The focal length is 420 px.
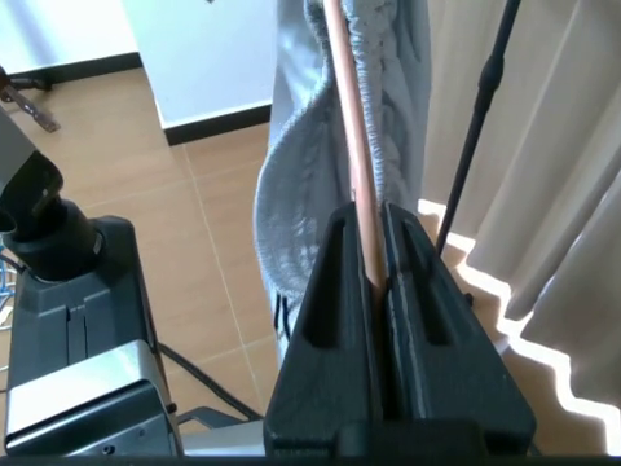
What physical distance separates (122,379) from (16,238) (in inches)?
7.43

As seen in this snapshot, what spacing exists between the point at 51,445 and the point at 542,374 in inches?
43.12

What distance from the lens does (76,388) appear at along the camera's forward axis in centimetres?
41.5

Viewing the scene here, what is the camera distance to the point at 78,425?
15.52 inches

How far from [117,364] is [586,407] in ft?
3.597

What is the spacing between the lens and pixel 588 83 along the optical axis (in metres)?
0.729

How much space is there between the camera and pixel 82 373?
0.427 metres

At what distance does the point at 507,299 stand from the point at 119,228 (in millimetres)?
1061

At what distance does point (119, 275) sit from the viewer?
523mm

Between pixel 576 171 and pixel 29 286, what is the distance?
0.966m

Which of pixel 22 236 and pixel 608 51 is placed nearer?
pixel 22 236

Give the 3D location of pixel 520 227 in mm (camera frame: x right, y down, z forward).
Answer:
(551, -15, 1059)

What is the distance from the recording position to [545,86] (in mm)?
853

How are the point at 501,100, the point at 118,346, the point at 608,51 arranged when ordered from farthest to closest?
the point at 501,100 > the point at 608,51 > the point at 118,346

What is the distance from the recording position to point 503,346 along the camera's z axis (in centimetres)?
114.6

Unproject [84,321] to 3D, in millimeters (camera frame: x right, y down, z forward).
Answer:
(-249, 99, 483)

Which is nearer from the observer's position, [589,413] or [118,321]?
[118,321]

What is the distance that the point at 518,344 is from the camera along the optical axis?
3.689 ft

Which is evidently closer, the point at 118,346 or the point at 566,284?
the point at 118,346

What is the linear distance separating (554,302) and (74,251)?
1.101 m

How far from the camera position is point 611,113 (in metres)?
0.721

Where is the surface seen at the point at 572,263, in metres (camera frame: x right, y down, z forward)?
(0.638, 0.074, 0.972)

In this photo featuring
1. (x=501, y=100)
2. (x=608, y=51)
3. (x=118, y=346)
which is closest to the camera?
(x=118, y=346)
